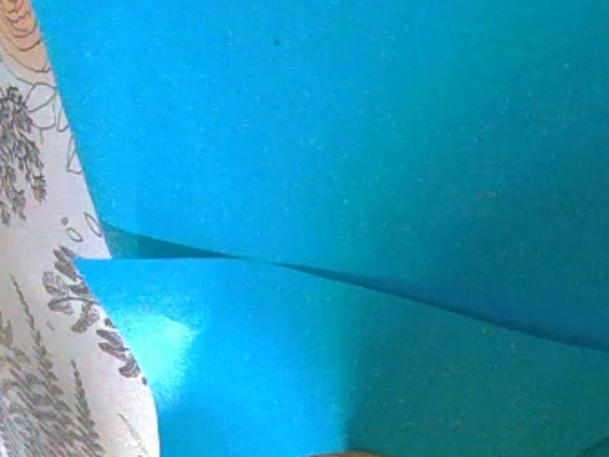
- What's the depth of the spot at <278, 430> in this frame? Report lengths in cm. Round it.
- 10 cm.
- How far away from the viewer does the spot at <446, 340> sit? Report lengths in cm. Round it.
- 7 cm.
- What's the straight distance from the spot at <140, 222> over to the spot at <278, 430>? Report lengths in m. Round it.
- 0.04 m.
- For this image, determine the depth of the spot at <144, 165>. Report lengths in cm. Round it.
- 11 cm.
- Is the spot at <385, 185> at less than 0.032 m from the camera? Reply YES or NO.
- NO.
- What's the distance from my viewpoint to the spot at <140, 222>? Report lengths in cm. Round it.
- 11 cm.
